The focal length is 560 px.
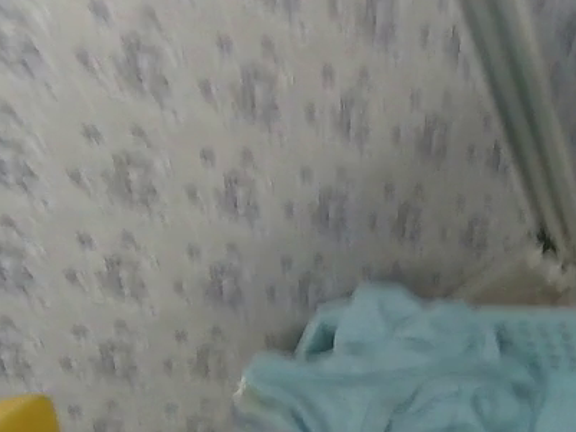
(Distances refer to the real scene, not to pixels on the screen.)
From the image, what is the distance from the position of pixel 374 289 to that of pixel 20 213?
0.293 m

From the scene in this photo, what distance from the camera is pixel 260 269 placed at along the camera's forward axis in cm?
51.0

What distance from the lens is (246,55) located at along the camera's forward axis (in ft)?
1.382

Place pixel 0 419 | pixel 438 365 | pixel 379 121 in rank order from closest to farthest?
pixel 0 419, pixel 438 365, pixel 379 121

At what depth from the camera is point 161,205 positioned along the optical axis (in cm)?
45.4

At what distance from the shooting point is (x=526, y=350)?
44.9cm

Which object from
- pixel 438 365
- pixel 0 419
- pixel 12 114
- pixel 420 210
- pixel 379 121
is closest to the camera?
pixel 0 419

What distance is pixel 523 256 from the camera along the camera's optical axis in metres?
0.584

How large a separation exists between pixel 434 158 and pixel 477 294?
6.61 inches

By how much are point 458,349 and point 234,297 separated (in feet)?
0.659

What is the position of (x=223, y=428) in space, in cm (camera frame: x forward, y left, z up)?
(58.2, 6.6, -21.8)

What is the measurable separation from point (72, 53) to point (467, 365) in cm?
37.4

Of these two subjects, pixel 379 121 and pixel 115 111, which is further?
pixel 379 121

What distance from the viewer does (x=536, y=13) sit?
424 millimetres

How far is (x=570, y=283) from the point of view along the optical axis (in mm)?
546

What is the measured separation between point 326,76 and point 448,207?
0.633 ft

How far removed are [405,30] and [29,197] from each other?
1.044ft

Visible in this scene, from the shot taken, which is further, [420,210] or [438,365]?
[420,210]

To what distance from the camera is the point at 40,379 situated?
0.490m

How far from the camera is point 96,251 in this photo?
454 mm

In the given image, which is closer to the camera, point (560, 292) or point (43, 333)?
point (43, 333)

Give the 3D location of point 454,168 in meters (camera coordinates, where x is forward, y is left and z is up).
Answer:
(0.530, -0.161, 0.046)

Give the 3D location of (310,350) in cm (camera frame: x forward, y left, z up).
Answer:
(51.4, -2.2, -12.3)
